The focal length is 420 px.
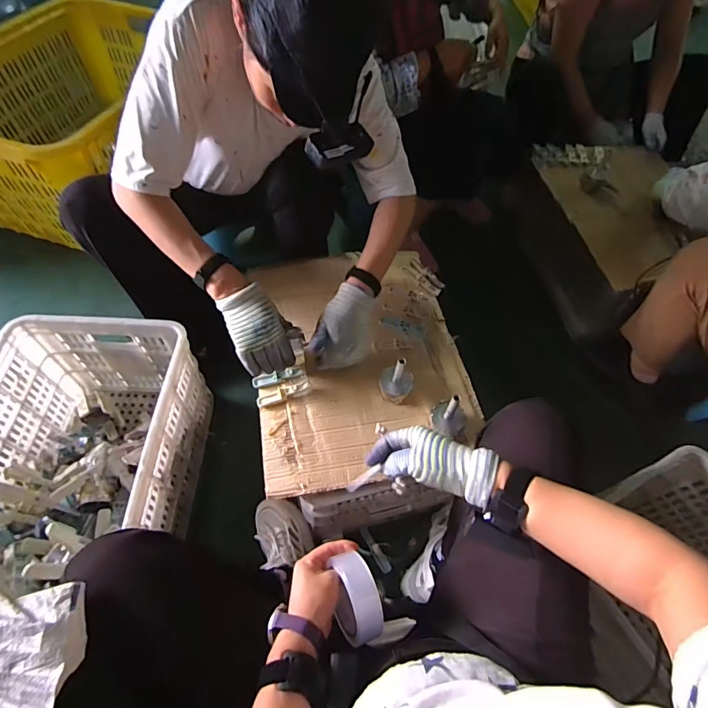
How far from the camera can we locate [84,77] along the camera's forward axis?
1.548m

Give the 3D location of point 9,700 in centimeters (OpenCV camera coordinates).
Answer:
(-34.2, 34.4, 41.8)

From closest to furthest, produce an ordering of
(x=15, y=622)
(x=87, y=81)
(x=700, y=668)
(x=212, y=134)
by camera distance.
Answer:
(x=700, y=668) → (x=15, y=622) → (x=212, y=134) → (x=87, y=81)

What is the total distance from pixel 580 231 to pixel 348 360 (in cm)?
81.2

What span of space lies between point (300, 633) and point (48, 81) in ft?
6.123

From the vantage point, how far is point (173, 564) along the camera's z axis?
0.561m

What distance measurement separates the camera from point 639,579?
1.256 ft

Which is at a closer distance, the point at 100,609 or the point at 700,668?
the point at 700,668

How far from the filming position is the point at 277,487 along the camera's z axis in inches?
27.21

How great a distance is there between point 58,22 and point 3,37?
0.643 feet

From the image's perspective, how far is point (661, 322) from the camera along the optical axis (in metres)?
0.988

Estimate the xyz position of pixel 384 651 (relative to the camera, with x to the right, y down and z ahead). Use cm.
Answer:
(3.5, 34.8, 49.2)

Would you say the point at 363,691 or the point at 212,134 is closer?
the point at 363,691

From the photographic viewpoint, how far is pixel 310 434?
0.741 metres

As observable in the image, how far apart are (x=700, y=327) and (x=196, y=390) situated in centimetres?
114.6

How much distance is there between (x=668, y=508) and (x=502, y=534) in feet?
2.292

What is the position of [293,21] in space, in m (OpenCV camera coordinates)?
(-0.072, -0.393, 0.498)

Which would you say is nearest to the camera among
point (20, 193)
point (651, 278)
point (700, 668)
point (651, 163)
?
point (700, 668)

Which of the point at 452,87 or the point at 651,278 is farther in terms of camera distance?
the point at 452,87

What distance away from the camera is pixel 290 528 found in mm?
866

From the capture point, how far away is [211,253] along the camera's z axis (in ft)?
2.322

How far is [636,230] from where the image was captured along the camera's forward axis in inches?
45.46

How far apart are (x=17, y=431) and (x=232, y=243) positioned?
75.0 cm
